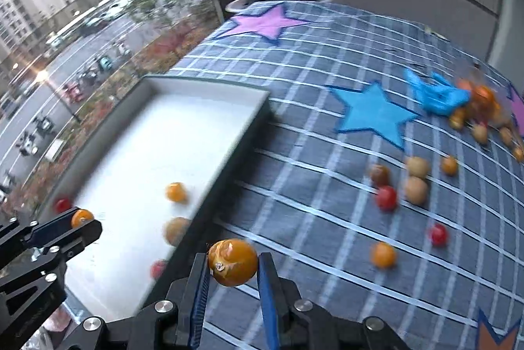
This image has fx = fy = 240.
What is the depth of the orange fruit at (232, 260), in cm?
11.5
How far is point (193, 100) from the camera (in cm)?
31.0
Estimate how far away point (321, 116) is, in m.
0.253
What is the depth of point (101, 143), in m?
0.298
